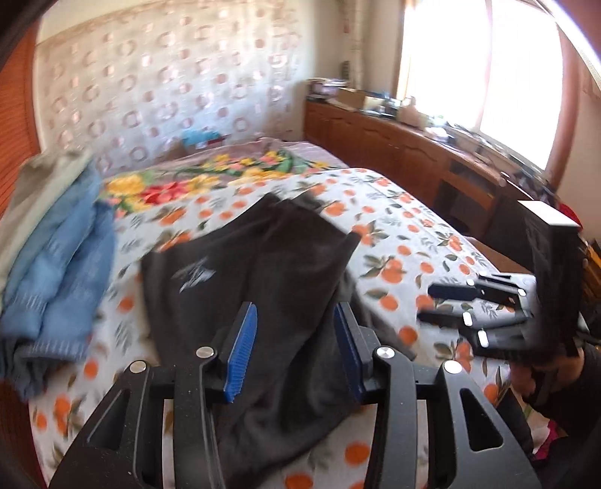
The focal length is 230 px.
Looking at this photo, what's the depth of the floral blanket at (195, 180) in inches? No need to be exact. About 38 inches.
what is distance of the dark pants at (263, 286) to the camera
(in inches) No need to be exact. About 9 inches.
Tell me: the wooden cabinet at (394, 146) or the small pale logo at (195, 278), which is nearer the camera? The small pale logo.
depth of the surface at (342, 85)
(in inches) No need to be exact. About 67 inches.
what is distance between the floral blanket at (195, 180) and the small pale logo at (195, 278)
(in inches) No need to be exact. About 35 inches.
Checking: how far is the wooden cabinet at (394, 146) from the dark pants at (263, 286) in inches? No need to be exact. About 60 inches.
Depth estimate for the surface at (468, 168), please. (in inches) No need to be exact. About 40 inches.
